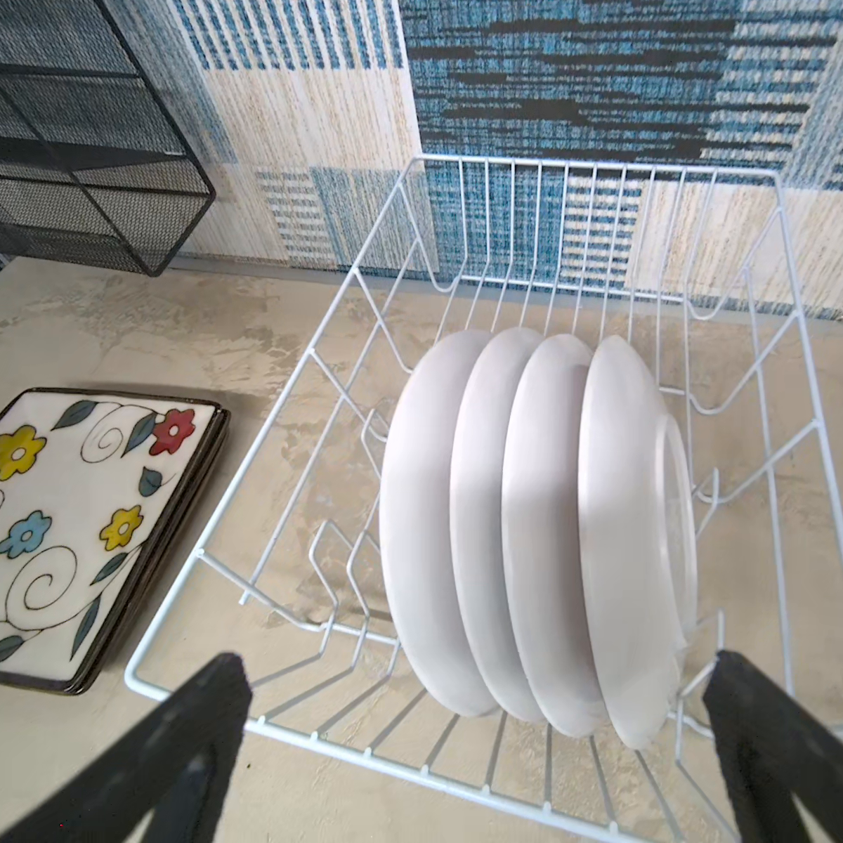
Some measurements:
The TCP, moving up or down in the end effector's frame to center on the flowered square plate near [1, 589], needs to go 0.17 metres down.
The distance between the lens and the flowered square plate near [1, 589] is 0.35 metres.
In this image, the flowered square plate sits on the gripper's left.
